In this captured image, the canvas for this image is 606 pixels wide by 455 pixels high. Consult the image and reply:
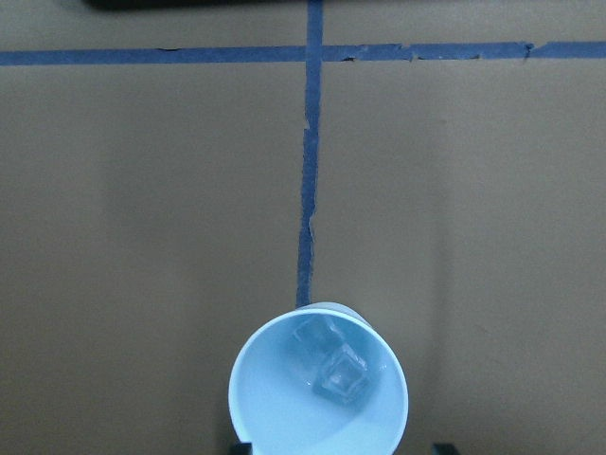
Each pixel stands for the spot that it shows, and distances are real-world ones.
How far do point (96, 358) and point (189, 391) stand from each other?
0.068m

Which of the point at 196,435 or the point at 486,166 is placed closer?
the point at 486,166

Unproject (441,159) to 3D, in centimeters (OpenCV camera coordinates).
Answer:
(8.2, -4.0, 26.3)

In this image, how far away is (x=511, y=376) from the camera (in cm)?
25.7

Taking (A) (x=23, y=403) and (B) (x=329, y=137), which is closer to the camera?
(B) (x=329, y=137)

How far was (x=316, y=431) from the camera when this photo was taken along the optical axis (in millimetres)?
229

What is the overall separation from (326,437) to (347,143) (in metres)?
0.166

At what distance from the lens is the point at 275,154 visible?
27.6 cm

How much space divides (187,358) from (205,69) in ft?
0.612

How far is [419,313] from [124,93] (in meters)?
0.236

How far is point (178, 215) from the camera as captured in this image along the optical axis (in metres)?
0.283

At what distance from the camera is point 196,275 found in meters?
0.282

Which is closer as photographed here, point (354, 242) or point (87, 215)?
point (354, 242)

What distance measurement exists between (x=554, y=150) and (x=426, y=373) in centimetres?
15.1

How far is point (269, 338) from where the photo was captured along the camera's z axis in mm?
214

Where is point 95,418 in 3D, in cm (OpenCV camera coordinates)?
(-13.9, 12.8, 29.0)

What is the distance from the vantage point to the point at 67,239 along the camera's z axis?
29.3 cm

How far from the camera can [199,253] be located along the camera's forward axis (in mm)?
282

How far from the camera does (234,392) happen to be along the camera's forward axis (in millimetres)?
196

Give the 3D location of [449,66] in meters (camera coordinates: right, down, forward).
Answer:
(0.087, -0.095, 0.262)

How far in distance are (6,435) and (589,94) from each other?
432mm
